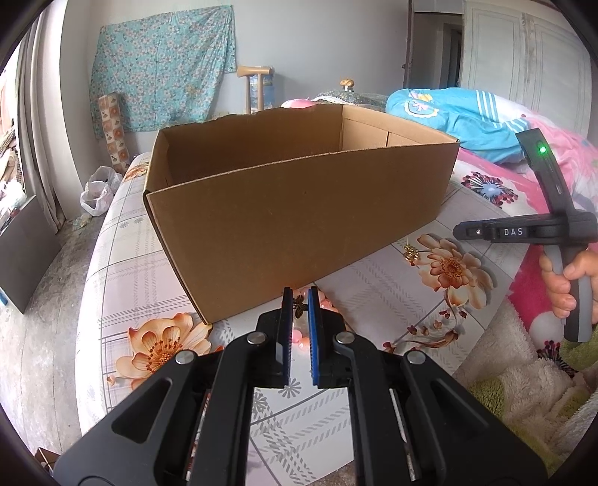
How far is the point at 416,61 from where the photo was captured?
213.9 cm

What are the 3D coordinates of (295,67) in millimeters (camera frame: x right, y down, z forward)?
(-49, -1654, 1786)

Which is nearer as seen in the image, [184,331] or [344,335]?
[344,335]

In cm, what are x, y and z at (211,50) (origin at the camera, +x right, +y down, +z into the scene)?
(-76.9, -161.1, 136.8)

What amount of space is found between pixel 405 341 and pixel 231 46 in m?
2.28

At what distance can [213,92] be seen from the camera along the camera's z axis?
1.61 m

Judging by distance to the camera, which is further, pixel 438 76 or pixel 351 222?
pixel 438 76

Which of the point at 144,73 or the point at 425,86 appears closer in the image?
the point at 144,73

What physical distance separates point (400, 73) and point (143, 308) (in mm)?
3309

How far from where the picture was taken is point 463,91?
0.58m

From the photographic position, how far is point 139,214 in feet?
0.90

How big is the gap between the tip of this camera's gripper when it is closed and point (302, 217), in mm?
49

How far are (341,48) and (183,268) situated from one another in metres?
2.68

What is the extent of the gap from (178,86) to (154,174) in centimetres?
205.6

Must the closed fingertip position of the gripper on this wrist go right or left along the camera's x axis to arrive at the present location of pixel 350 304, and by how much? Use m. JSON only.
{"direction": "right", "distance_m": 0.041}

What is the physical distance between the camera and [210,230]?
11.3cm

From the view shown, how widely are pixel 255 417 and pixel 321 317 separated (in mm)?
86

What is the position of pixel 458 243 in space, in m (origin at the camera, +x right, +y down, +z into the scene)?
(0.195, 0.006, 0.237)

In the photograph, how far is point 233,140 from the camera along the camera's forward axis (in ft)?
0.95

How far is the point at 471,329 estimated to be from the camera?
0.483 feet

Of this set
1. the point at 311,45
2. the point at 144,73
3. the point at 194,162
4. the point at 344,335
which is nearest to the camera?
the point at 344,335

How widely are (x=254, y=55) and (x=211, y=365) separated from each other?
2.29m

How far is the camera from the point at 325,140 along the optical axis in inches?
14.46

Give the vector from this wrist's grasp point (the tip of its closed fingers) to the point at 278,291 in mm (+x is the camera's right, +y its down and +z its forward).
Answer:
(-17, 7, 45)

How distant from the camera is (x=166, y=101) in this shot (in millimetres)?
1464

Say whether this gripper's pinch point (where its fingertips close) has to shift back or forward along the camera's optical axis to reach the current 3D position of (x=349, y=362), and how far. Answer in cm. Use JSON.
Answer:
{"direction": "back", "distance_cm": 5.9}

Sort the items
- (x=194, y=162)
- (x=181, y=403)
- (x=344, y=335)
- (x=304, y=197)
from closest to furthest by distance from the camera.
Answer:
1. (x=181, y=403)
2. (x=344, y=335)
3. (x=304, y=197)
4. (x=194, y=162)
